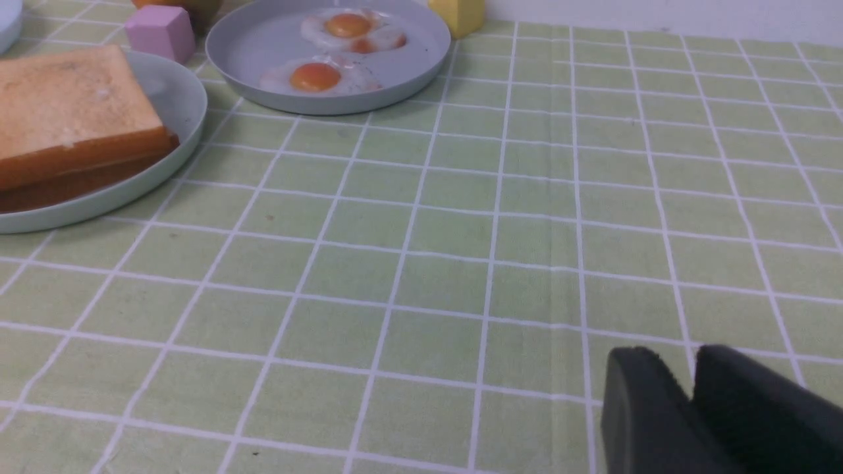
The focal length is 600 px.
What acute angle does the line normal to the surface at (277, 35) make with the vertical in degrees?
Approx. 3 degrees

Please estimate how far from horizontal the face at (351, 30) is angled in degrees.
Approx. 6 degrees

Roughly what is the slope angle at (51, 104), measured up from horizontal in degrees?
Approx. 5 degrees

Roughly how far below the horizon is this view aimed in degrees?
Approx. 43 degrees

